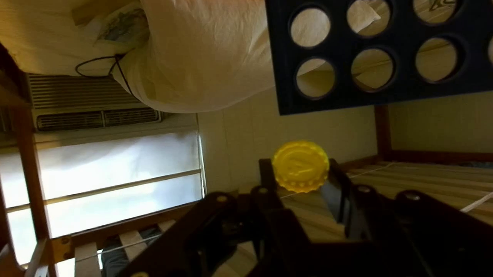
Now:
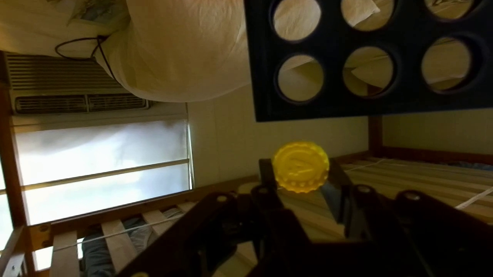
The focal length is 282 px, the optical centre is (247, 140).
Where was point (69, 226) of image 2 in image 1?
[89, 238]
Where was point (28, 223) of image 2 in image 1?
[50, 236]
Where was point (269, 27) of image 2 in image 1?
[288, 36]
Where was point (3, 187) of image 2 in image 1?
[27, 201]
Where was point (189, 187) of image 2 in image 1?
[202, 197]
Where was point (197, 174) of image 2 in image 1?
[209, 184]
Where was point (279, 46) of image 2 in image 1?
[297, 51]
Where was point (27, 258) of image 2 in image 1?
[51, 270]
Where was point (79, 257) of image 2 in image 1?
[100, 267]
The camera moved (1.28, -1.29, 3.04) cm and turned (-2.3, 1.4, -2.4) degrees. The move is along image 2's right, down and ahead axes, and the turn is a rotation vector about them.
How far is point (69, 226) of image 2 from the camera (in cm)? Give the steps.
Match in image 1: (89, 238)
Lens distortion: small
With the camera's turn undone = (89, 238) rotated by (2.3, -1.4, 2.4) degrees = (78, 220)
Parallax in x = 78 - 69 = 9 px, too small to triangulate
Depth by eye ≈ 101.0 cm
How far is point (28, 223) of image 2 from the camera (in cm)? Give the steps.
Match in image 1: (50, 236)
Lens distortion: small
With the camera's turn undone = (50, 236) rotated by (2.3, -1.4, 2.4) degrees = (38, 217)
Parallax in x = 38 - 28 = 10 px
Pixels from centre = 38 - 247 = -209 px
Depth = (focal length × move right - pixels from centre × move ahead) / parallax = (282 × 1.28 - (-209) × 3.04) / 10 = (360.96 - (-635.36)) / 10 = 996.32 / 10 = 99.6 cm
